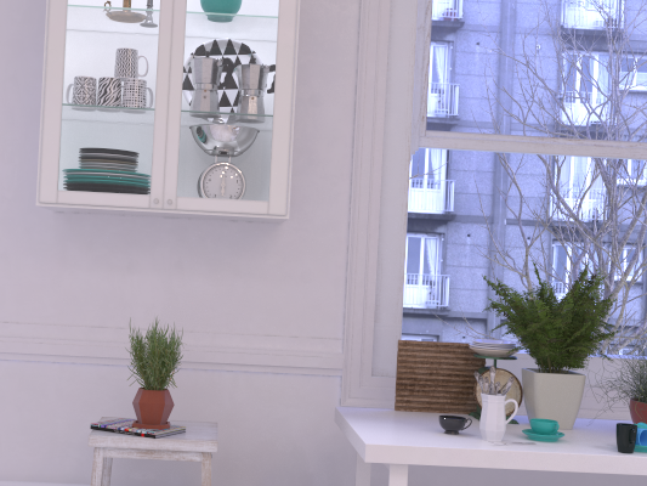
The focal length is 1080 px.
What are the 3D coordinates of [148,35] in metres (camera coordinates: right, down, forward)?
(-0.57, -0.67, 3.46)

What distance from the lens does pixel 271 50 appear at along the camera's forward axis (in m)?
3.50

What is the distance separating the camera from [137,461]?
3.83 meters

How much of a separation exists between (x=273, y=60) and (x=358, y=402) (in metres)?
1.27

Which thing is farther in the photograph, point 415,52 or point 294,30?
point 415,52

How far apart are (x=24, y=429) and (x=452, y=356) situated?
1534mm

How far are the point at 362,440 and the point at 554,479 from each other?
4.25 ft

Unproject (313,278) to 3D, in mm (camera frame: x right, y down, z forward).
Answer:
(-37, 130, 3904)

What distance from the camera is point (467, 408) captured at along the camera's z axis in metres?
3.63

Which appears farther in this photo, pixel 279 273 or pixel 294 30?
pixel 279 273

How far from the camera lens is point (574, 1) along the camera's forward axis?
4.17m

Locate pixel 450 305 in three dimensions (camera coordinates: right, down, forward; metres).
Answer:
(0.85, 0.42, 7.35)

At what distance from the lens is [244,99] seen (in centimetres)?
349

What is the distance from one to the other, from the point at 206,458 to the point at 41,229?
110 centimetres

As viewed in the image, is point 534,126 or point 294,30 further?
point 534,126

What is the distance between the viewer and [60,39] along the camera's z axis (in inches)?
135

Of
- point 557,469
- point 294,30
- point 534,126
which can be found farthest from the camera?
point 534,126

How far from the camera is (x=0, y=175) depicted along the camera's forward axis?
3797 millimetres

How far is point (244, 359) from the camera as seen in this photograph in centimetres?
385

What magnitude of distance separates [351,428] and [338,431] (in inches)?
28.6

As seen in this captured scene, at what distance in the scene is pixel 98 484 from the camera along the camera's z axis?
3255mm

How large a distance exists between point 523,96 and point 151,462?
1.95m

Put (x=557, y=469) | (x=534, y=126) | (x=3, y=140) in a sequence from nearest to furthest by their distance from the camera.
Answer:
(x=557, y=469), (x=3, y=140), (x=534, y=126)
